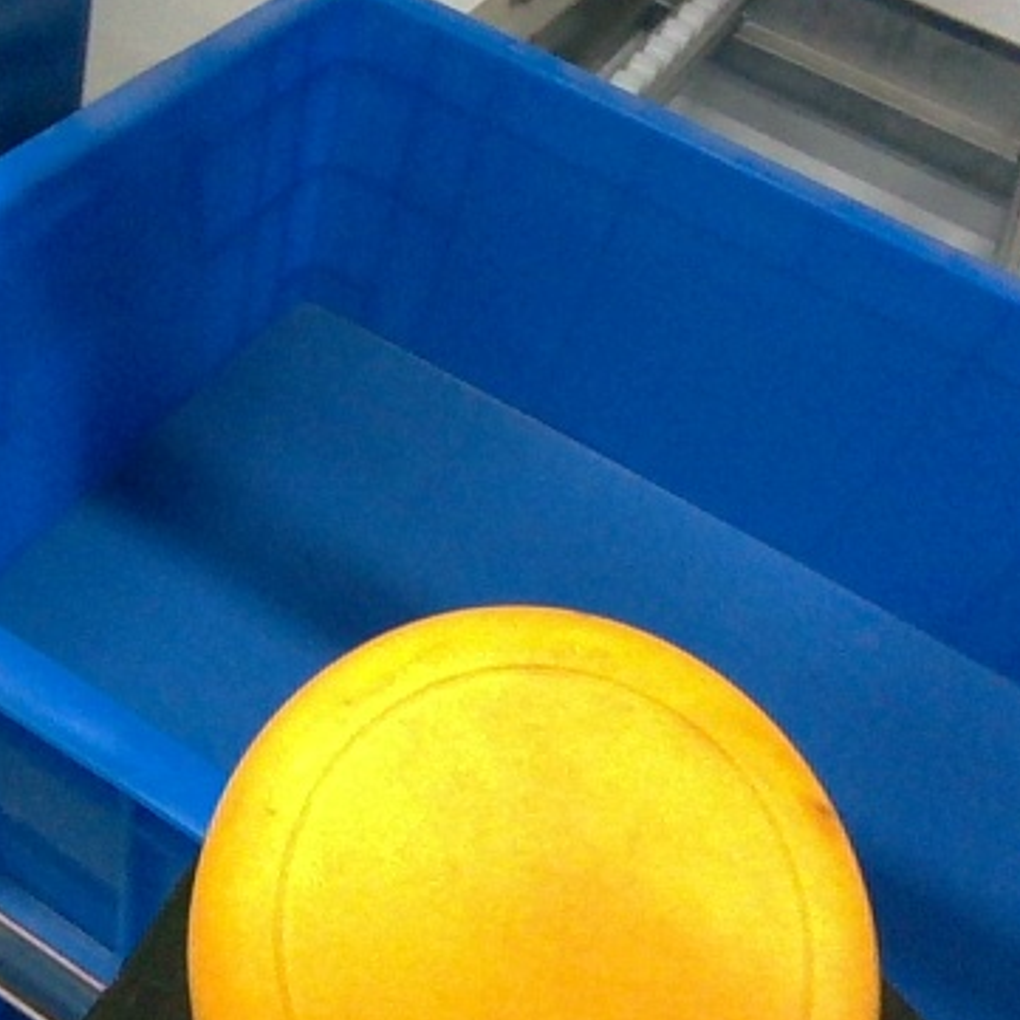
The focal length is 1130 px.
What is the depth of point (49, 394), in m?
0.37
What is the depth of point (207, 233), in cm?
41.4
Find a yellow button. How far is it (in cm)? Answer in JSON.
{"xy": [532, 885], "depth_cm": 6.5}
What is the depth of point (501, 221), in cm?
43.3
